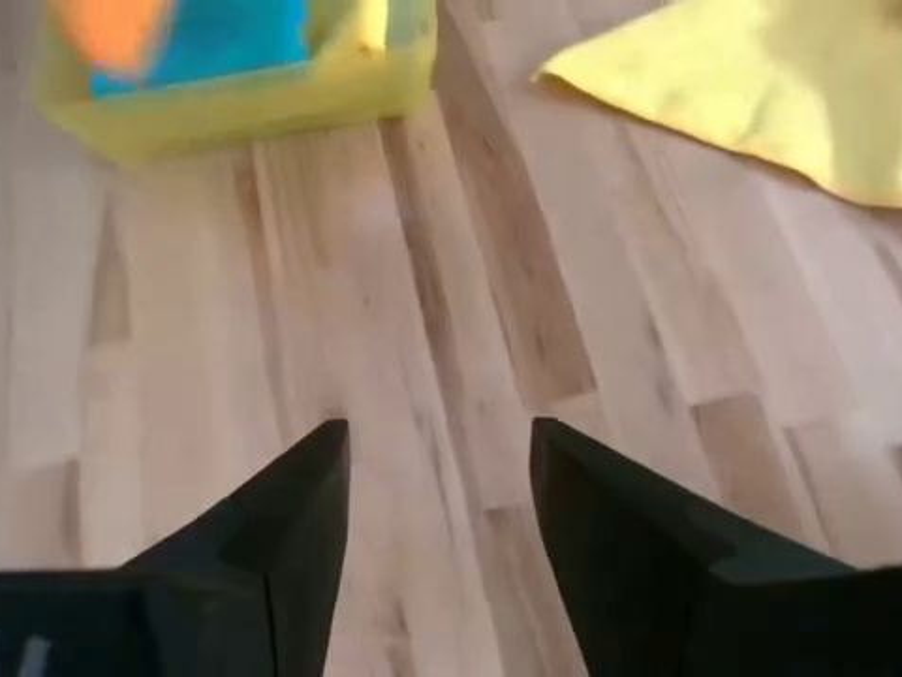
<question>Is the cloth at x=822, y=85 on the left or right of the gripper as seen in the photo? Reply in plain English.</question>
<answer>Easy: right.</answer>
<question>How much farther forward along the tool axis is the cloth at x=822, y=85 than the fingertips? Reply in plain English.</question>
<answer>330 millimeters or so.</answer>
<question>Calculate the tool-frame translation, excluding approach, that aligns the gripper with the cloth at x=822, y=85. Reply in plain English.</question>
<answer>Move 271 millimeters to the right and 73 millimeters up.</answer>
